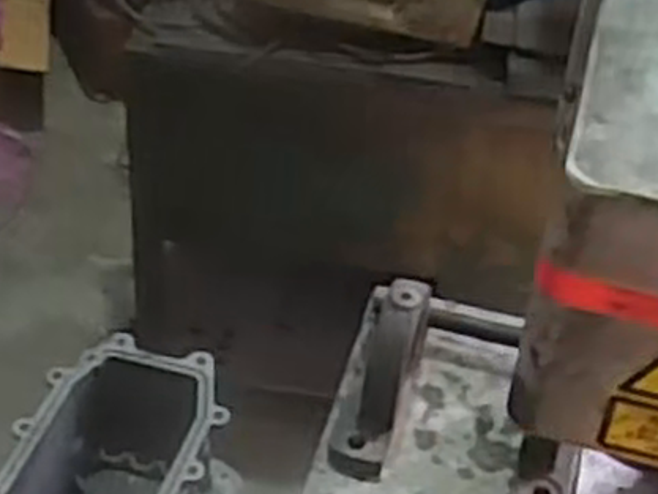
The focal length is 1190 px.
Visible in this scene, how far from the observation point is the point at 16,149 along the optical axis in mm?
2339

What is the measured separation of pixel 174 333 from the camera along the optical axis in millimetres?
1960

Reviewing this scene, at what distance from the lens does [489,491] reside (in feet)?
2.562

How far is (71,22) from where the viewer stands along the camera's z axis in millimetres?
2557

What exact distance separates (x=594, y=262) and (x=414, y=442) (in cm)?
51.8

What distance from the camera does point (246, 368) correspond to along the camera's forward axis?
2009 mm

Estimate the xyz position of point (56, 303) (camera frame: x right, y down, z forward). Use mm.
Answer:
(-461, 96, 2016)

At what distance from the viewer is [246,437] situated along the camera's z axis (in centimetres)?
201.1

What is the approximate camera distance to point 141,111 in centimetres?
158.3

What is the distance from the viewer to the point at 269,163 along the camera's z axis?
1641 mm

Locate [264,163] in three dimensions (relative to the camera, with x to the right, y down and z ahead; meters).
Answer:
(-0.089, -0.116, 1.642)

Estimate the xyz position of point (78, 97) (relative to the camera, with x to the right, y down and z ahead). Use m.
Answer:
(-0.540, -0.324, 2.560)

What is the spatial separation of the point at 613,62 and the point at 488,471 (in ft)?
1.627

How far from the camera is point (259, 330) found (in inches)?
79.15
